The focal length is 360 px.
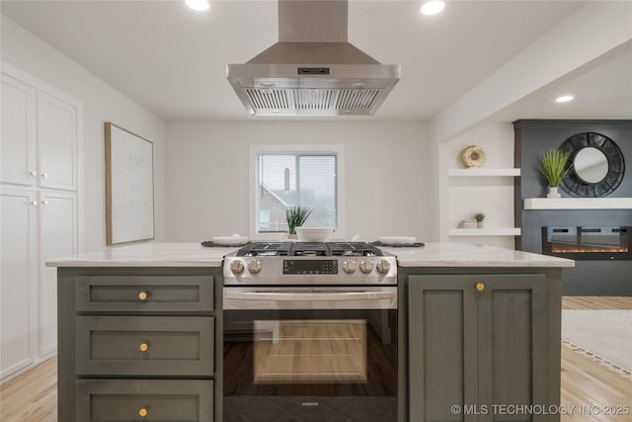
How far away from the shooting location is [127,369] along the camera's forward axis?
64.2 inches

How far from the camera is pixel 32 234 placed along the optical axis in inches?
102

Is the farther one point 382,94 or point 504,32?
point 504,32

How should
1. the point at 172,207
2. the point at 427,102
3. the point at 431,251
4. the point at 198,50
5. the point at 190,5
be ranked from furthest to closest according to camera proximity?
the point at 172,207 > the point at 427,102 > the point at 198,50 > the point at 190,5 > the point at 431,251

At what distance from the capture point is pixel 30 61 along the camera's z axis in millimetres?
2635

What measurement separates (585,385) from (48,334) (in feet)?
12.5

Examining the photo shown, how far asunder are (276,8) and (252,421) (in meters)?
2.37

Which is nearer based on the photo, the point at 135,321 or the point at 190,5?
the point at 135,321

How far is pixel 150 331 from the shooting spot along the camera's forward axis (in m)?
1.63

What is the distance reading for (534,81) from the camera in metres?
2.77

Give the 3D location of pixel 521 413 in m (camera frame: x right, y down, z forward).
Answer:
(0.91, 0.89, 1.60)

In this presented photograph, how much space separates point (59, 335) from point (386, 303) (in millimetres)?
1486

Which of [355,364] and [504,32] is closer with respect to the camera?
[355,364]

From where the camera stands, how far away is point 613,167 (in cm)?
485

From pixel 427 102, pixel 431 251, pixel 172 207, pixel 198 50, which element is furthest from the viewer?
pixel 172 207

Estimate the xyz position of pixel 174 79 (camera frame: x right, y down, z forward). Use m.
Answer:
(-1.39, -1.29, 3.56)

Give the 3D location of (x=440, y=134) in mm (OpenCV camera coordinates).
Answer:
(1623, -988, 4727)

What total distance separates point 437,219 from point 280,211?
85.8 inches

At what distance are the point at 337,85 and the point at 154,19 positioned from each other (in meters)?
1.49

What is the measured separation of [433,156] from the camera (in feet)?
16.5

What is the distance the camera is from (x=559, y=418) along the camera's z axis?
1599mm

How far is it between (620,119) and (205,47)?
5269 mm

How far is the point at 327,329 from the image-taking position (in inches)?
65.0
